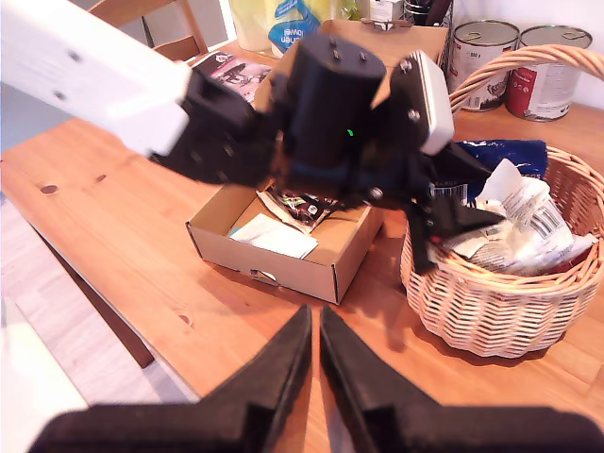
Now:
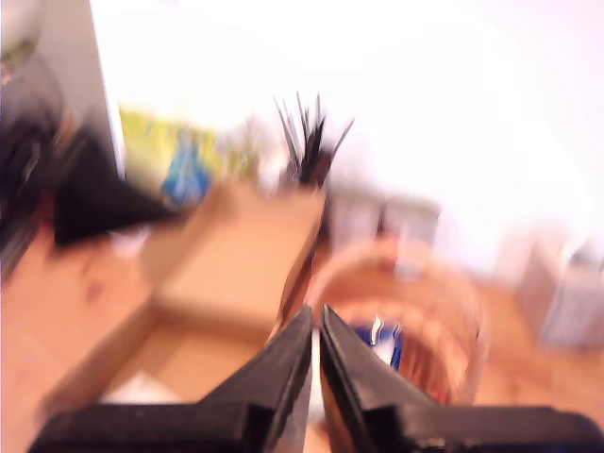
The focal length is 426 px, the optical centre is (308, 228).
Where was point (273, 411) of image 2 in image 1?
on the gripper
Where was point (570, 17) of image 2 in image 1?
out of view
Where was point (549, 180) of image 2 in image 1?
out of view
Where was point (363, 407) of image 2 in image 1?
on the gripper
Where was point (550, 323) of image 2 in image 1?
out of view
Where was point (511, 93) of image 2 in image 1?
out of view
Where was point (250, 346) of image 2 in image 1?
hidden
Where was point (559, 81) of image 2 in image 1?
out of view
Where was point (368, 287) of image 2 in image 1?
[490, 135]
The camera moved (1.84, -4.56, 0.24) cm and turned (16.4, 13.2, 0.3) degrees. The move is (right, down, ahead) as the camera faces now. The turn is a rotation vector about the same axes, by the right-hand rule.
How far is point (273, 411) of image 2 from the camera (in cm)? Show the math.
Same point in image 1: it moves with the camera, so can't triangulate
Estimated depth ≈ 7.2 cm
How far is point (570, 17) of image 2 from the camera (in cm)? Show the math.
Same point in image 1: out of view, so can't triangulate
Estimated depth ≈ 58.7 cm
